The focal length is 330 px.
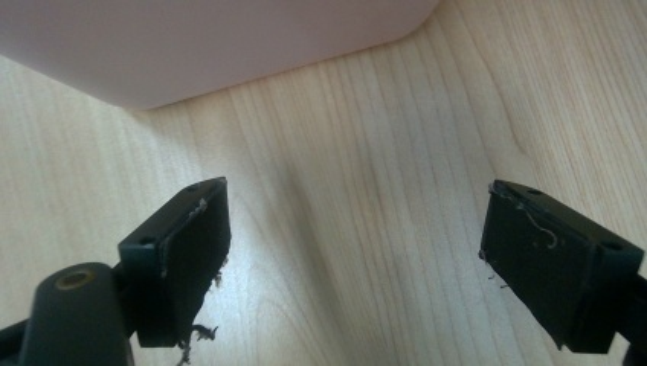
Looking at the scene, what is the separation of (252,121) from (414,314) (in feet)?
0.361

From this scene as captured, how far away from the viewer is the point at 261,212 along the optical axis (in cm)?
14.3

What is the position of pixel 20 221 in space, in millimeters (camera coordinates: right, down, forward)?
(-127, 16, 138)

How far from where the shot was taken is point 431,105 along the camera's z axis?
149 mm

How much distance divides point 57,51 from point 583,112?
20.1 centimetres

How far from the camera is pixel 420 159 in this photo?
0.484 feet

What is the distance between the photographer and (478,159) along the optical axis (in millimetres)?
149

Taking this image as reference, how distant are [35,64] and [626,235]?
0.760 feet

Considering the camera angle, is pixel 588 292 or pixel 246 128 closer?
pixel 588 292

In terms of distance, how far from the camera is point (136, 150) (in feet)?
0.465

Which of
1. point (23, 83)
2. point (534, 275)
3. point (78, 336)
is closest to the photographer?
point (78, 336)

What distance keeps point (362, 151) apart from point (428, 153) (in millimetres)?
30

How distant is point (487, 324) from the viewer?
146 millimetres

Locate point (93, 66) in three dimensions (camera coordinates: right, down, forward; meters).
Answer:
(-0.066, -0.034, 0.095)

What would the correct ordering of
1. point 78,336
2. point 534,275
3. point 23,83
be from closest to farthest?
point 78,336
point 534,275
point 23,83

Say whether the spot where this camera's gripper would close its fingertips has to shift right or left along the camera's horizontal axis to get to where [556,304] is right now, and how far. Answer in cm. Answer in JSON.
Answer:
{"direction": "right", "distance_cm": 4.2}

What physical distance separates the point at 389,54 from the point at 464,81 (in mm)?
36

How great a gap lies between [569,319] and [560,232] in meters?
0.018

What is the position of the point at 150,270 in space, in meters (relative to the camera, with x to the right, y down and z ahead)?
(-0.033, 0.017, 0.063)

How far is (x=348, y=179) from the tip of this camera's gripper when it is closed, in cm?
3.4

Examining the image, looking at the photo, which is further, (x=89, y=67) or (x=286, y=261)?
(x=286, y=261)

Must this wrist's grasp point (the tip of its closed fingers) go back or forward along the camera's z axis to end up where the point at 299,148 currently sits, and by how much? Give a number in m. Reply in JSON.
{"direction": "forward", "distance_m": 0.033}

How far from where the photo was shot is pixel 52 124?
14.1 cm

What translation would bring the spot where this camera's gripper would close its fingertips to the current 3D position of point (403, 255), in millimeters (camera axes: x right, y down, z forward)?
(26, 25, 33)

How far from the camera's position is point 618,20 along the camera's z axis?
0.155 m

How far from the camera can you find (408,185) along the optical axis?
147 millimetres

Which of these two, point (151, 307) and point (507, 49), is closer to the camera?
point (151, 307)
